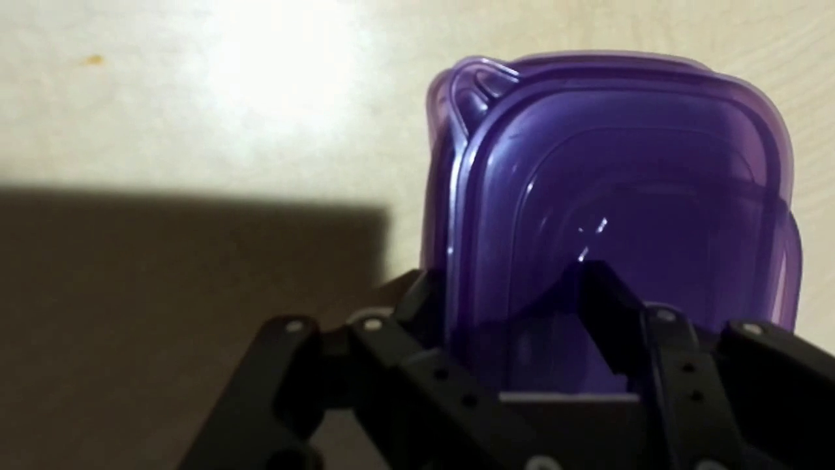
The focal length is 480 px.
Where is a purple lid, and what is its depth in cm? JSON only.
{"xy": [613, 154], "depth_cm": 15.6}
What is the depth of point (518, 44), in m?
0.17
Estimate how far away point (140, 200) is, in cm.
13.0
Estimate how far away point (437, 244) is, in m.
0.15
